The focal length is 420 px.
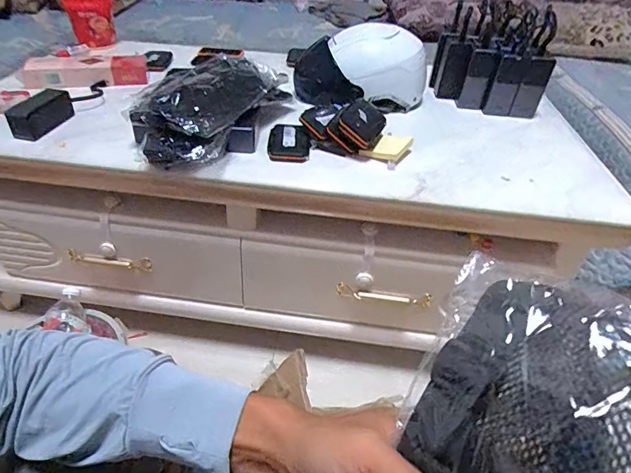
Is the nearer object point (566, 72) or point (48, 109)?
point (48, 109)

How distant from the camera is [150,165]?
2.441 feet

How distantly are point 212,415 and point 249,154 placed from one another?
56.6 cm

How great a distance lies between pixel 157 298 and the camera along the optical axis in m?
1.00

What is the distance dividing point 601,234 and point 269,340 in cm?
70.7

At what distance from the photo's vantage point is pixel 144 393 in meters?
0.31

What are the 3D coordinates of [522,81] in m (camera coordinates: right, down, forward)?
(0.457, -0.345, 0.985)

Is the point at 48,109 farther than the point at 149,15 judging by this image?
No

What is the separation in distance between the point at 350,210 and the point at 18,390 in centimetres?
58.3

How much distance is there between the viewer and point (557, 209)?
2.466ft

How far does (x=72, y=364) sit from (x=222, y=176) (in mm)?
480

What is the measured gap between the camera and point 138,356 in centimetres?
33.5

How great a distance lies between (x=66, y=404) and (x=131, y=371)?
0.176ft

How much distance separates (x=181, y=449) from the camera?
0.29m

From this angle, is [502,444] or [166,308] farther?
[166,308]

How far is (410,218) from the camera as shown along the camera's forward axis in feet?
2.60

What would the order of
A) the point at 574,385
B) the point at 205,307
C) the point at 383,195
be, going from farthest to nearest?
the point at 205,307, the point at 383,195, the point at 574,385

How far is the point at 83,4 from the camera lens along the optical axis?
112.5 centimetres

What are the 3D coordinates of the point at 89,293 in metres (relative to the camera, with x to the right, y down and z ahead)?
(-0.550, 0.138, 0.993)

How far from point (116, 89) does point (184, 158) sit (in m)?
0.44

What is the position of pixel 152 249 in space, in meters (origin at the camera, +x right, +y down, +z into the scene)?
(-0.356, 0.029, 0.902)

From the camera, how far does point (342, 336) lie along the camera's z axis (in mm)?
1008

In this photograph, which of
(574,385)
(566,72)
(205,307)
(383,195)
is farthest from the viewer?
(566,72)
